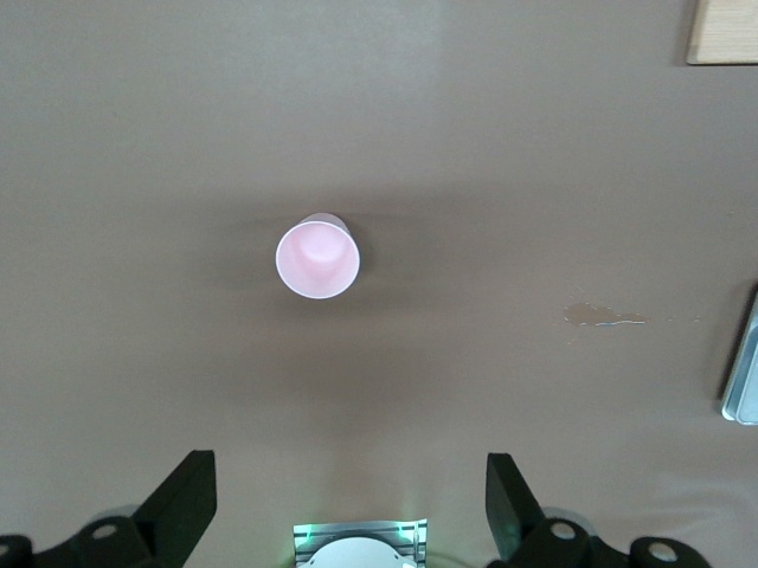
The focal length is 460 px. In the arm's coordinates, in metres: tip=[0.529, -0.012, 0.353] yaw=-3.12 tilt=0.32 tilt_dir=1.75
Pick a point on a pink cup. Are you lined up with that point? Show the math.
Pink cup: at (316, 253)
Going straight down, the gripper lands at: (353, 214)
Gap right in the picture: about -0.042 m
Gap up in the picture: about -0.040 m
Picture right, in the arm's axes = (cos(yaw), sin(yaw)) = (cos(-3.12), sin(-3.12)) = (-1.000, -0.022)
Picture up, in the arm's axes = (-sin(yaw), cos(yaw)) = (0.022, -1.000)
Move = gap right * picture right + gap up * picture up = -0.042 * (-1.000, -0.022) + (-0.040) * (0.022, -1.000) = (0.041, 0.041) m
New position = tip + move = (0.529, -0.012) + (0.041, 0.041) = (0.570, 0.029) m
Length of the move = sqrt(0.041^2 + 0.041^2) = 0.058 m
Lined up (within 0.02 m)? 0.058 >= 0.02, so no
